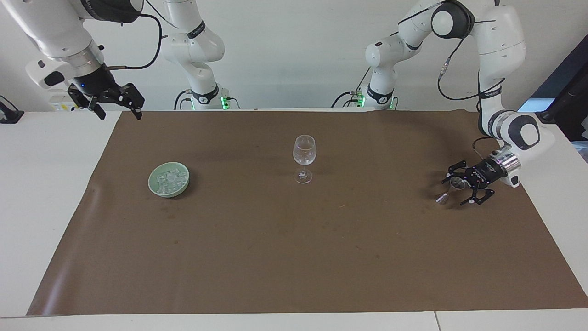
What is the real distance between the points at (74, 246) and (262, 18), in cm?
133.6
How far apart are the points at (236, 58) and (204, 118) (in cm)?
67.9
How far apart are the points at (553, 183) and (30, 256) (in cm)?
180.5
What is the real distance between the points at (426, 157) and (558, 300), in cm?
56.9
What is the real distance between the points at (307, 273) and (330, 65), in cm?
135.4
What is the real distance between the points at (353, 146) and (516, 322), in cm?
73.0
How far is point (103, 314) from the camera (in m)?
0.77
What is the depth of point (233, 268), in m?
0.85
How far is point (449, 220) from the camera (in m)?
0.95
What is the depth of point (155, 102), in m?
1.96
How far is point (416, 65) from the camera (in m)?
1.82
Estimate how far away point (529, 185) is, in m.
1.05
